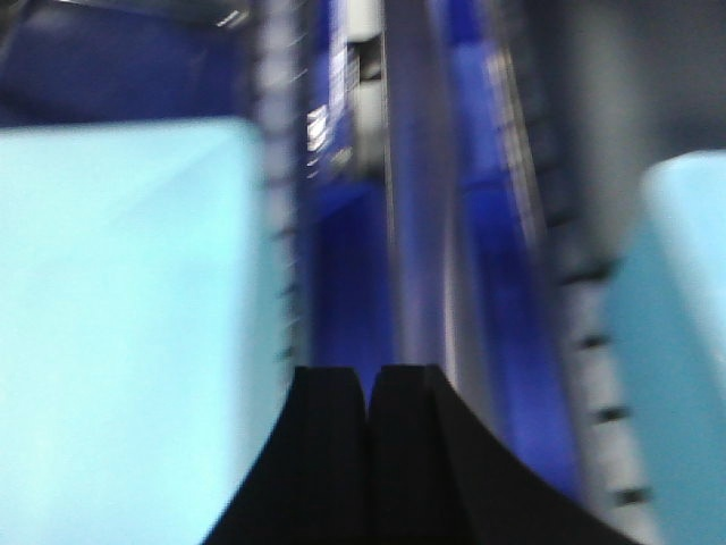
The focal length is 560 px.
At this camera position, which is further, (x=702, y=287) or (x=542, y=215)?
(x=542, y=215)

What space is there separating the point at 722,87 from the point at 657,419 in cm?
23.9

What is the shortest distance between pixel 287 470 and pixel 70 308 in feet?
0.840

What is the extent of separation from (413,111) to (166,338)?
18.4cm

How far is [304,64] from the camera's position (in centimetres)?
40.8

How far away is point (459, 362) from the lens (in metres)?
0.255

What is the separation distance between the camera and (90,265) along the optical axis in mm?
297

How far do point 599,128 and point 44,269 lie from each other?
0.319m

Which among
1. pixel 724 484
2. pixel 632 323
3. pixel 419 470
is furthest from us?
pixel 632 323

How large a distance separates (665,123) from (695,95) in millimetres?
34

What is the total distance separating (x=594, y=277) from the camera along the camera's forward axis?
29.8 centimetres

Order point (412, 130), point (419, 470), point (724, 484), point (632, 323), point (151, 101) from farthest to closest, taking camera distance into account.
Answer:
point (151, 101), point (412, 130), point (632, 323), point (724, 484), point (419, 470)

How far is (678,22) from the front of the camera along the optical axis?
1.216 feet

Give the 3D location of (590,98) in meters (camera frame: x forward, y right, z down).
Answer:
(0.346, 0.139, -0.096)

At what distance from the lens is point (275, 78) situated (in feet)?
1.311

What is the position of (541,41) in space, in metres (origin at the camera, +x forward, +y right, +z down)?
(0.380, 0.120, -0.143)

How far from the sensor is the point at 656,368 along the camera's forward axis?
0.233m

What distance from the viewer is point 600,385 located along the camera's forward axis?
10.89 inches

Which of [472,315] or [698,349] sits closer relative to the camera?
[698,349]

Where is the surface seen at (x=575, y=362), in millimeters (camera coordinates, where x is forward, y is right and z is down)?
(285, 107, 55)

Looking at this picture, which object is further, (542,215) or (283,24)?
(283,24)

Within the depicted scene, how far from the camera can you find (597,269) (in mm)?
300

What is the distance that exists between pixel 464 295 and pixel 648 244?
0.265 ft
